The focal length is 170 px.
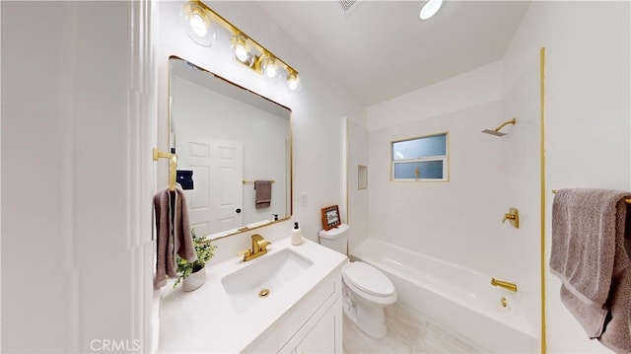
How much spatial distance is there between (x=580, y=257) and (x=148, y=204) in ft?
3.87

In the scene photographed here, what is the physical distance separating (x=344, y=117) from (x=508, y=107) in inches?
51.6

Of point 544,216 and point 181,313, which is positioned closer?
point 181,313

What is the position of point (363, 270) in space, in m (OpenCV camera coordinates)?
(0.40, 0.79, 1.45)

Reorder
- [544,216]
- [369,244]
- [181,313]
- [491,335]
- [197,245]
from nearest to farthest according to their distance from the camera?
1. [181,313]
2. [197,245]
3. [544,216]
4. [491,335]
5. [369,244]

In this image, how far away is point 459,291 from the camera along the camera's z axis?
1.57 metres

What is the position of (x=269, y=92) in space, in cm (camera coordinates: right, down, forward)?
(-31, -57, 115)

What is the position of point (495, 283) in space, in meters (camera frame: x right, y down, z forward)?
(1.43, 0.85, 1.37)

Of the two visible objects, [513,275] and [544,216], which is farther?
[513,275]

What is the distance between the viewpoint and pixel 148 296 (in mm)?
225

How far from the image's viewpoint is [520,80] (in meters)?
1.19

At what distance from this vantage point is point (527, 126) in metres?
1.11

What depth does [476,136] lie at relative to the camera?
162cm

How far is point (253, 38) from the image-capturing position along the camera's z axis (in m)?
1.07

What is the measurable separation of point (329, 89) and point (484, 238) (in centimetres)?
200

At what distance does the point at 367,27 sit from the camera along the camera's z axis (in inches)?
47.3

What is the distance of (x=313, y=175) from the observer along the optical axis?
57.1 inches

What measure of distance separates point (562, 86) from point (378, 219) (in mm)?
1725

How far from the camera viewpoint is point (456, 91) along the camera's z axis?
5.59 feet

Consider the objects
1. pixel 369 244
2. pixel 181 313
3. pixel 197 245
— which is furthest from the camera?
pixel 369 244

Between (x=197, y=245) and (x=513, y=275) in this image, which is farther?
(x=513, y=275)

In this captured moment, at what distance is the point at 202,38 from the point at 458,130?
2.15 metres

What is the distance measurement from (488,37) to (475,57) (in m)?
0.20
